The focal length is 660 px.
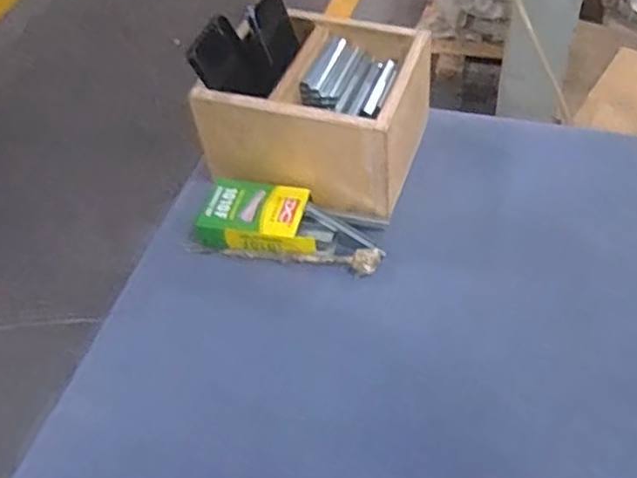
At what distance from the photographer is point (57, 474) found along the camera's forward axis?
23.84 inches

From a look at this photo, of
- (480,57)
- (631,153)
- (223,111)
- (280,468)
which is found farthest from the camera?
(480,57)

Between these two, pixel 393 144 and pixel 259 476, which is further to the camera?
pixel 393 144

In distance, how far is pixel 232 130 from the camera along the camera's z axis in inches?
28.00

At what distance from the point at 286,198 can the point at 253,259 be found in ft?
0.248

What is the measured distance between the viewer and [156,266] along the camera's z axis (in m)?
0.708

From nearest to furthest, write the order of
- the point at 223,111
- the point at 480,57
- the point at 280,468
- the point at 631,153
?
the point at 280,468, the point at 223,111, the point at 631,153, the point at 480,57

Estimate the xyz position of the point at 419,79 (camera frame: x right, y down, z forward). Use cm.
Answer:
(11.5, -17.9, 73.6)

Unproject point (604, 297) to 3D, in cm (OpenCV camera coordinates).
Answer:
(28.7, 5.8, 64.3)

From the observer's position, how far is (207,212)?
28.57 inches

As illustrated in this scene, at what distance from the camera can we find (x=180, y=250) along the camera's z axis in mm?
717

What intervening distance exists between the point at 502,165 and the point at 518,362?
0.824ft

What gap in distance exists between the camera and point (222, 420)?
0.640 metres

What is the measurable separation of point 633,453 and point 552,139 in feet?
1.269

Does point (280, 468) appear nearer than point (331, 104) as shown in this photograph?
Yes

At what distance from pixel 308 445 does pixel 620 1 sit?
1.832m

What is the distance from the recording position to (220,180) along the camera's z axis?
766 millimetres

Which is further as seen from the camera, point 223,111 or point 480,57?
point 480,57

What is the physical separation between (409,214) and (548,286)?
0.169 metres

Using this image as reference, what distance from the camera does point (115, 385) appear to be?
0.650 metres

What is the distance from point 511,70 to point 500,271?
84.7 centimetres

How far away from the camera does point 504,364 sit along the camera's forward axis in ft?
2.016

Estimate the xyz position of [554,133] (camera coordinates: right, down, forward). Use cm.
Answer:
(29.4, -13.1, 79.8)
